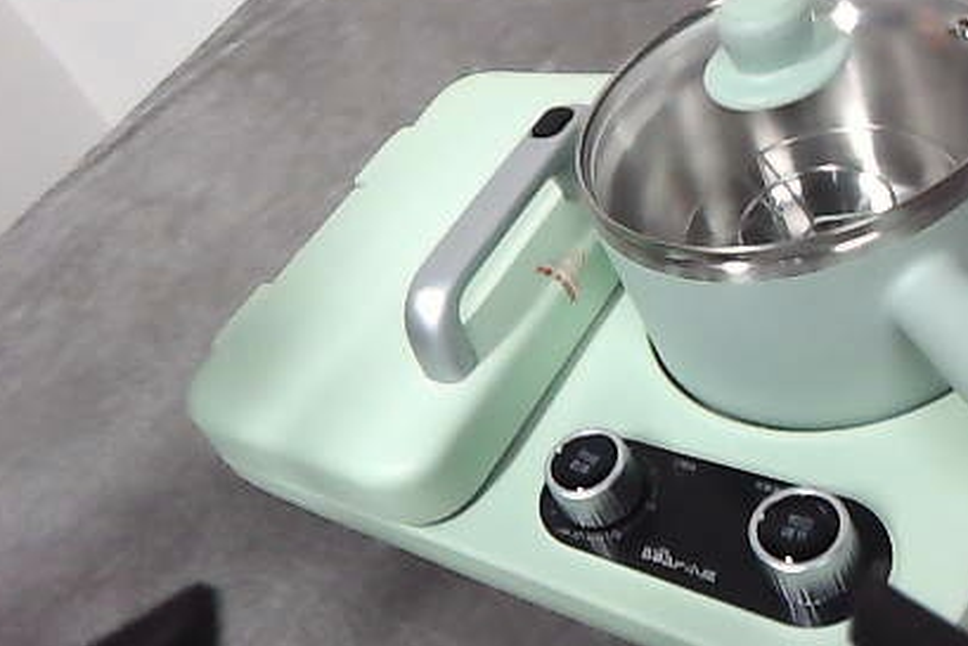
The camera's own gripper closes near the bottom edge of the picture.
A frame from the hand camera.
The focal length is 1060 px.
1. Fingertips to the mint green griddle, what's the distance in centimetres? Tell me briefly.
About 34.6 cm straight-line.
